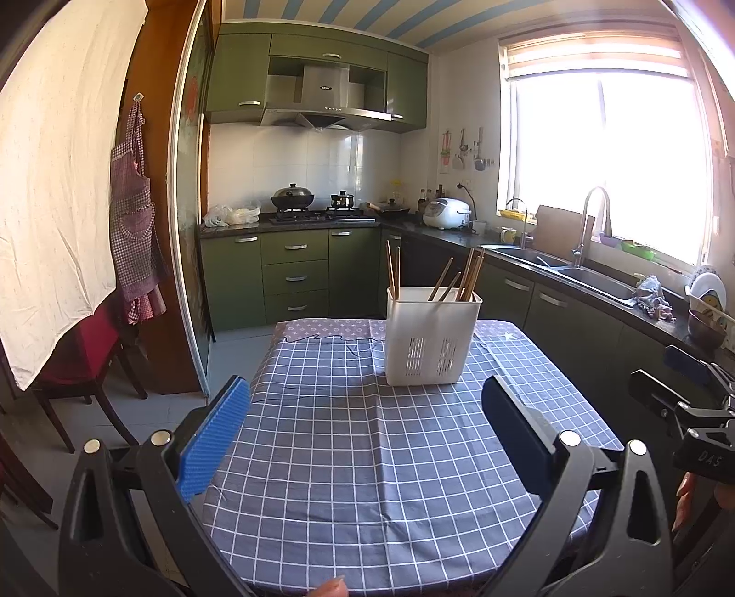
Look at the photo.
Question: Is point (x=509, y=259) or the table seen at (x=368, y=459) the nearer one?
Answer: The table seen at (x=368, y=459) is closer.

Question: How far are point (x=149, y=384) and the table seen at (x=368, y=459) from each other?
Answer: It comes to 160.0 cm.

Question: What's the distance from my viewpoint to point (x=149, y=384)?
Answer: Approximately 124.8 cm.

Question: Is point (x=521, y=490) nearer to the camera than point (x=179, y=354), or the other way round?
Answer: Point (x=521, y=490) is the nearer one.

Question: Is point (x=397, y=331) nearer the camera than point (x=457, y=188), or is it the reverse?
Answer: Point (x=397, y=331) is closest.

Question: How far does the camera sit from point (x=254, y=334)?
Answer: Roughly 196.0 cm.

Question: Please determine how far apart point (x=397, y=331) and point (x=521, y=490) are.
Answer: It's about 29.2 cm.

